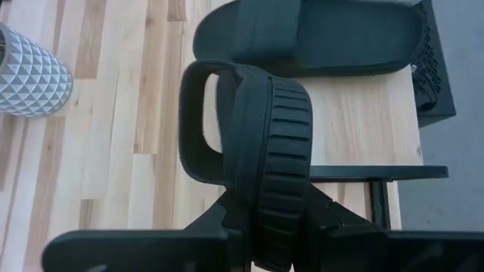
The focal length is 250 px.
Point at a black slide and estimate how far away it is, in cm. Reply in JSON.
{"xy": [301, 38], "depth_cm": 24.9}
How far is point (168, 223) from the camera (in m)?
0.410
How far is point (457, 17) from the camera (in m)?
1.360
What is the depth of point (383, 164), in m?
0.260
